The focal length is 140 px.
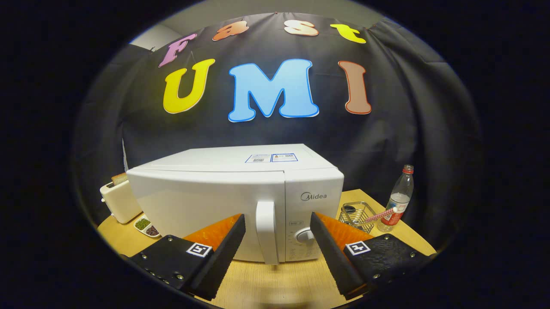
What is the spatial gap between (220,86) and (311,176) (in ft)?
1.872

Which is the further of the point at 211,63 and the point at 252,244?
the point at 211,63

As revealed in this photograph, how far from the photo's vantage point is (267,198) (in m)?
0.147

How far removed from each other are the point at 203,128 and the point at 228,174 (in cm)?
47.4

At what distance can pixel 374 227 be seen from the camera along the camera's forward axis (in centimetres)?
28.9

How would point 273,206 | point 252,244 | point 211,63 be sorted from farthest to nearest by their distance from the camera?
1. point 211,63
2. point 252,244
3. point 273,206

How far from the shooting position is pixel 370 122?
1.600 ft

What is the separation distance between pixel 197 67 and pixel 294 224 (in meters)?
0.783

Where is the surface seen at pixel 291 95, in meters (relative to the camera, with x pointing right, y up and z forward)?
(0.047, 0.282, 0.479)

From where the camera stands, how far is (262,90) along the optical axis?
1.563 ft

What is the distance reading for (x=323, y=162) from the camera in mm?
187

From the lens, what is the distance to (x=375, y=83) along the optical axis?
1.419 feet

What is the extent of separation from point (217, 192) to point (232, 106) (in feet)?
1.527

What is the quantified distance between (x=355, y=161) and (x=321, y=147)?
0.535 feet

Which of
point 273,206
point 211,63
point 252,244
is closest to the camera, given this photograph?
point 273,206

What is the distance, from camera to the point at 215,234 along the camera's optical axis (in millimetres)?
95

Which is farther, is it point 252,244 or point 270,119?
point 270,119

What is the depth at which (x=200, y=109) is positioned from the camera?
0.493 metres

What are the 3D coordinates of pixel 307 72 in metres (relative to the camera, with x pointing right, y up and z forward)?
(0.114, 0.400, 0.451)

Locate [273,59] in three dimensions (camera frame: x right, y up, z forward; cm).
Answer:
(-2.1, 47.9, 44.2)

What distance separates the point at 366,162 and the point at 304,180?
0.509 metres

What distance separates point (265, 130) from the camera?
51.8 cm

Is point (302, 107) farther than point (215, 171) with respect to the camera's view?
Yes
